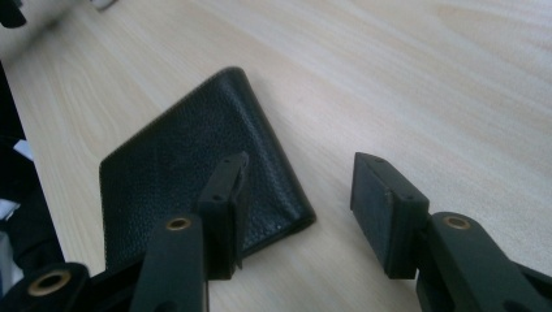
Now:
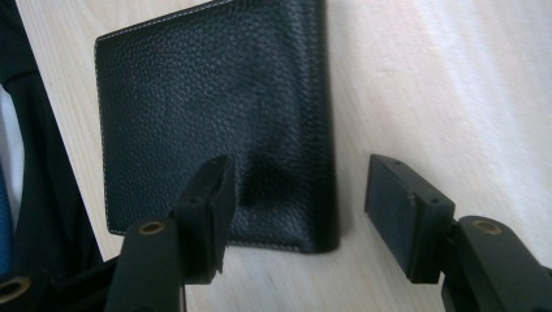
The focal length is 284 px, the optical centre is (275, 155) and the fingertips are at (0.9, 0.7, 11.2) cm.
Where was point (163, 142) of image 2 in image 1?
[154, 209]
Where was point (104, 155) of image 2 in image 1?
[105, 235]
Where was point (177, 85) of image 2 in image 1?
[162, 165]
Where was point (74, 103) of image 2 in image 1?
[76, 217]
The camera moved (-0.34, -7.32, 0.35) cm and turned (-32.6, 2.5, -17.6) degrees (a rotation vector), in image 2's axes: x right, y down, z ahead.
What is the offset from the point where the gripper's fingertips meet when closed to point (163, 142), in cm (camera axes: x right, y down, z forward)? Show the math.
Match in image 1: (154, 209)
Lens distortion: small
Without the rotation = (154, 209) rotated by (32.6, -2.5, 17.6) degrees = (141, -5)
Shift in y = -5 - 142 = -147 px
Pixels from centre = -5 - 155 = -160 px
Depth = (focal length · move down - pixels from centre · move ahead) / shift = (284 · (-7.32) - (-160) · 0.35) / (-147) = (-2078.88 - (-56)) / (-147) = -2022.88 / (-147) = 13.8 cm
Right of the camera = (x - centre x) · depth / focal length = (163 - 275) · 13.8 / 284 = -5.4 cm
Down from the camera = (y - centre y) · depth / focal length = (142 - 155) · 13.8 / 284 = -0.6 cm
From the fingertips = (right, down, depth) - fingertips = (-5.4, -0.6, 13.8) - (0.9, 0.7, 11.2) = (-6.3, -1.3, 2.6) cm
Would the fingertips close on that exact spot? no
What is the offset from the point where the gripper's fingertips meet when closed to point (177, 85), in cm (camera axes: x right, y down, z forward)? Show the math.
Match in image 1: (162, 165)
Lens distortion: small
Without the rotation = (162, 165) rotated by (32.6, -2.5, 17.6) degrees = (154, -61)
Shift in y = -61 - 85 = -146 px
Pixels from centre = -61 - 155 = -216 px
Depth = (focal length · move down - pixels from centre · move ahead) / shift = (284 · (-7.32) - (-216) · 0.35) / (-146) = (-2078.88 - (-75.6)) / (-146) = -2003.28 / (-146) = 13.7 cm
Right of the camera = (x - centre x) · depth / focal length = (177 - 275) · 13.7 / 284 = -4.7 cm
Down from the camera = (y - centre y) · depth / focal length = (85 - 155) · 13.7 / 284 = -3.4 cm
From the fingertips = (right, down, depth) - fingertips = (-4.7, -3.4, 13.7) - (0.9, 0.7, 11.2) = (-5.6, -4.1, 2.5) cm
Would the fingertips close on that exact spot? no
